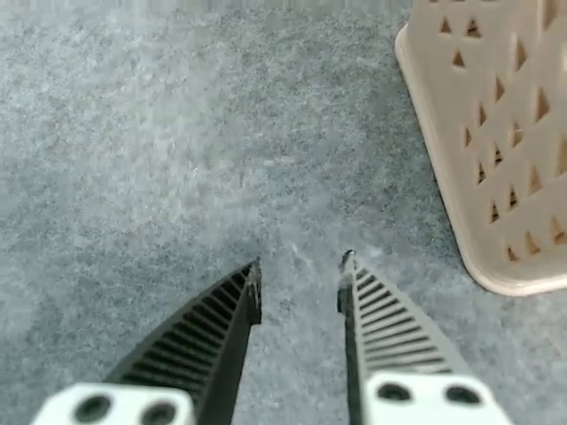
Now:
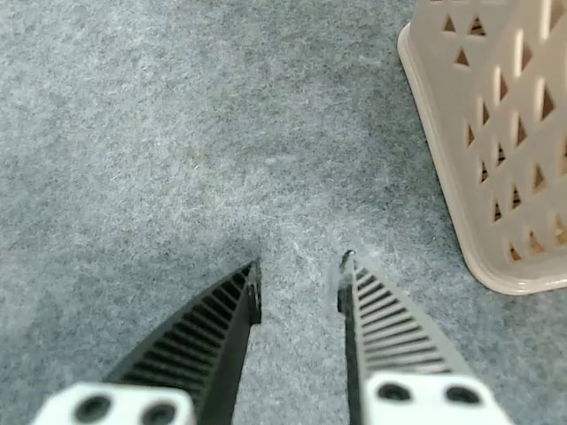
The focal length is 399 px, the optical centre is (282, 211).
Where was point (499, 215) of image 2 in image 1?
[496, 216]
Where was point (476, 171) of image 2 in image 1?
[473, 172]
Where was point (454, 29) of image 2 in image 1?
[450, 31]
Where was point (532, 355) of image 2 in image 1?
[531, 356]
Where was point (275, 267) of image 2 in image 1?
[274, 269]
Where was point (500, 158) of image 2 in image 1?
[498, 160]
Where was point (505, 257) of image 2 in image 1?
[502, 258]
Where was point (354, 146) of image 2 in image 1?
[352, 148]
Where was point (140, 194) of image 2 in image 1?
[139, 196]
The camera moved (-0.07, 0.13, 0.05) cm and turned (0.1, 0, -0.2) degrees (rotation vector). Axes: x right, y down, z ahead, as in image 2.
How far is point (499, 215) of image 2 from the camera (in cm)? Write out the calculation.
In image 1: (496, 216)
Lens distortion: small
Corrected for the turn = (496, 216) rotated by (-0.1, 0, 0.2) degrees = (496, 217)
Parallax in x = 496 - 499 = -3 px, too small to triangulate
Depth by eye ≈ 14.3 cm
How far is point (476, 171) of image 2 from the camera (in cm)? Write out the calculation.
In image 1: (473, 172)
Lens distortion: small
Corrected for the turn = (473, 172) rotated by (-0.1, 0, 0.2) degrees = (473, 173)
Parallax in x = 473 - 476 = -3 px, too small to triangulate
Depth by eye ≈ 15.0 cm
